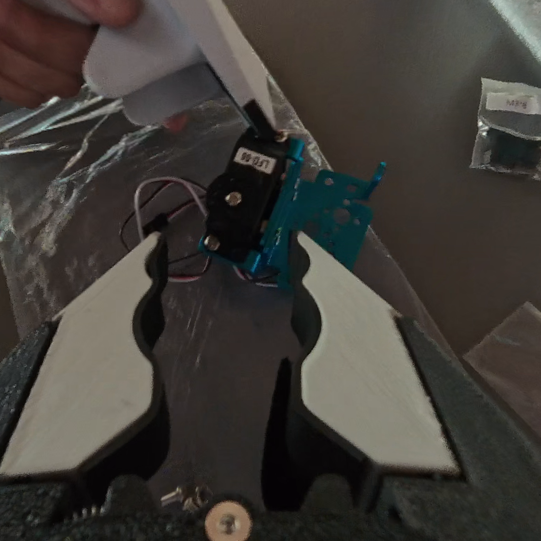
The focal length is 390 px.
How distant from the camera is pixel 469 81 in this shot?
0.751 ft

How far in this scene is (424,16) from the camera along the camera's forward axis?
24.7cm

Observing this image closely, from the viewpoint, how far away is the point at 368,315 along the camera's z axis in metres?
0.096

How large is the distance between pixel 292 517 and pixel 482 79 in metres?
0.250

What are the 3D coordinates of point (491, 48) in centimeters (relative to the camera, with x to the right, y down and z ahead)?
(12.2, -12.5, 23.7)

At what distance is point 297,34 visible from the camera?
245mm

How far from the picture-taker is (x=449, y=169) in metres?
0.209

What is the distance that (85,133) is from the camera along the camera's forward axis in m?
0.220

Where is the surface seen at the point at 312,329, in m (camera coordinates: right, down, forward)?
(0.010, 0.015, 0.099)

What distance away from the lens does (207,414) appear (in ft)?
0.542

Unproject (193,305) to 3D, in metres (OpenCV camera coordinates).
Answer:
(-0.038, 0.017, 0.182)

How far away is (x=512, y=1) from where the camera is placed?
24.4 centimetres

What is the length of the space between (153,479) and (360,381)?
12.1 centimetres

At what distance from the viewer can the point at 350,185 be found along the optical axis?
17.1cm
